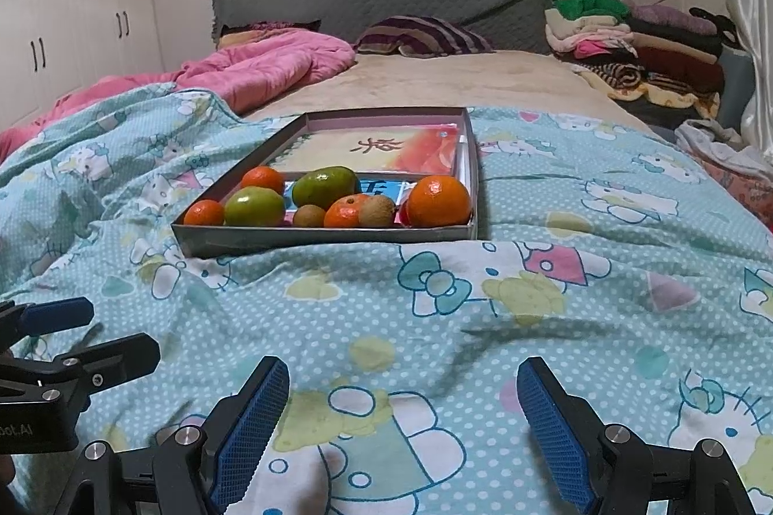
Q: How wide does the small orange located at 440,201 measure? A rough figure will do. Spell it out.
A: thirty-eight millimetres
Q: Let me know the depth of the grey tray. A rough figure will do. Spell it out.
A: two hundred thirty-one millimetres
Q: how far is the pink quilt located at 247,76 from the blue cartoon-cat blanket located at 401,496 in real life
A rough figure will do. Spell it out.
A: eight hundred twenty-four millimetres
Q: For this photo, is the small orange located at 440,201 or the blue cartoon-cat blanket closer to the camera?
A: the blue cartoon-cat blanket
